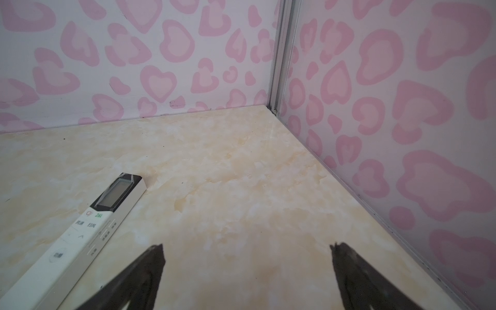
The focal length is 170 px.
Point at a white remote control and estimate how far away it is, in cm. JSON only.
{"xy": [45, 284], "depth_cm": 13.6}
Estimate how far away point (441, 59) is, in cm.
20.4
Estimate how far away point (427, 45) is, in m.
0.212
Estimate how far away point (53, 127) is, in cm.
36.8
